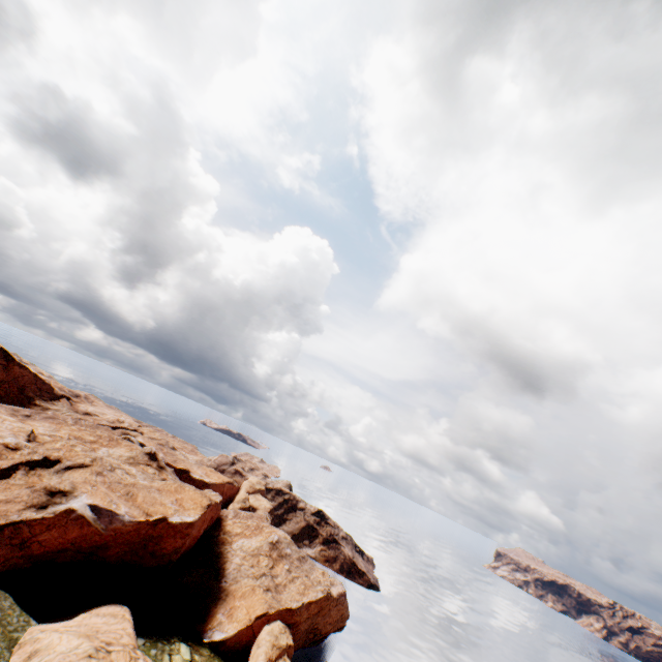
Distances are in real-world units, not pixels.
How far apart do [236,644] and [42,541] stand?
24.0m

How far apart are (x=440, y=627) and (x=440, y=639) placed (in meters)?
7.09

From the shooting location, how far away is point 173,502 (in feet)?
144

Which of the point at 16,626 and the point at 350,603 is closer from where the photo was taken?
the point at 16,626

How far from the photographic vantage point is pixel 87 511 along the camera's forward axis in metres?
31.6

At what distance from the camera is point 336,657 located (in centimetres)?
4712

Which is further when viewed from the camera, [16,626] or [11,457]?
[11,457]

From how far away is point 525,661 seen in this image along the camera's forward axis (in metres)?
76.8

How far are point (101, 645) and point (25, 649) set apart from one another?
458cm

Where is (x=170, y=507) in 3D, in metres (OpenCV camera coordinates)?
(-20.64, 22.63, 42.47)

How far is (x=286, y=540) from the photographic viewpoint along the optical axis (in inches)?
2287

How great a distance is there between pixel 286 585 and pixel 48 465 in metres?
35.4

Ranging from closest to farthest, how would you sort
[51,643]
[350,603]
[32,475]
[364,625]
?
[51,643] < [32,475] < [364,625] < [350,603]

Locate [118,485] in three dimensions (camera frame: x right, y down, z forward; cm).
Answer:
(-2685, 1953, 4181)

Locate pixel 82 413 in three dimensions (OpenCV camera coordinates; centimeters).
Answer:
(-5599, 1851, 7450)

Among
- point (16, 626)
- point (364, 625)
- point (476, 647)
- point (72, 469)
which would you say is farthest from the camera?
point (476, 647)

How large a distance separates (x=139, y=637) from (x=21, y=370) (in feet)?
183

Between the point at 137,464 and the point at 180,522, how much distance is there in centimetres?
2082

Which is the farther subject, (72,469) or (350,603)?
(350,603)

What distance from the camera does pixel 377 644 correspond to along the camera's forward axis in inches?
2169

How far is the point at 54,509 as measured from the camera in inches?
1173

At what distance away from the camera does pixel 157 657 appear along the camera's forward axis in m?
29.8

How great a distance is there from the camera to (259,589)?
1732 inches
